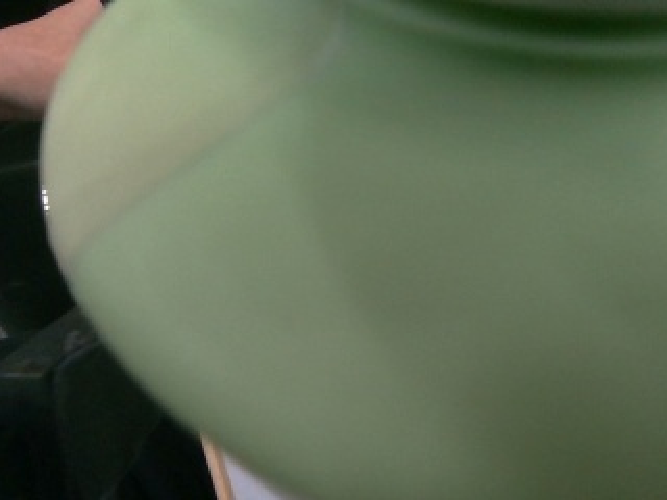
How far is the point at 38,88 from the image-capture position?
0.28m

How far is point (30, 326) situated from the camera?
463mm

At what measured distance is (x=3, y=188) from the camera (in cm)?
32.9

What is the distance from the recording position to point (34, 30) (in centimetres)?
27.5

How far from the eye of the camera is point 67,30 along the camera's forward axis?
273 mm

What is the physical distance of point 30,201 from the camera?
1.163ft
